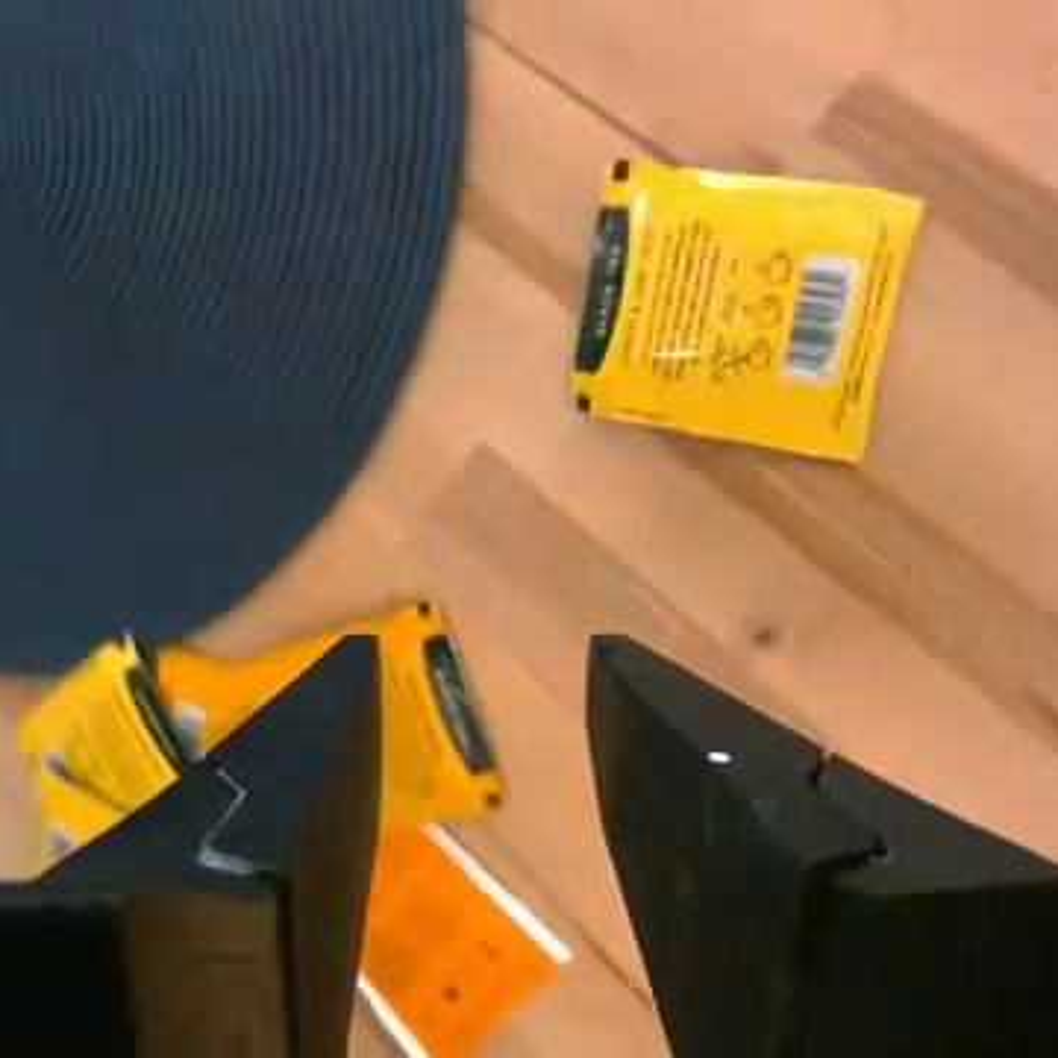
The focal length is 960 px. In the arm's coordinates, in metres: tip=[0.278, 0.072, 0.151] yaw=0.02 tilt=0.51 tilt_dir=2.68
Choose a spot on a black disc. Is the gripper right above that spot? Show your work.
Black disc: at (48, 224)
Where the gripper would land: (725, 522)
Error right in the image: about -0.225 m
Error up in the image: about 0.092 m
Image right, in the arm's axes = (cos(yaw), sin(yaw)) = (cos(0.02), sin(0.02)) = (1.000, 0.020)
Image up, in the arm's axes = (-sin(yaw), cos(yaw)) = (-0.020, 1.000)
Move = error right * image right + error up * image up = -0.225 * (1.000, 0.020) + 0.092 * (-0.020, 1.000) = (-0.227, 0.087) m
New position = tip + move = (0.278, 0.072) + (-0.227, 0.087) = (0.051, 0.159) m
Length of the move = sqrt((-0.227)^2 + 0.087^2) = 0.243 m
Lined up (within 0.02 m)? 0.243 >= 0.02, so no
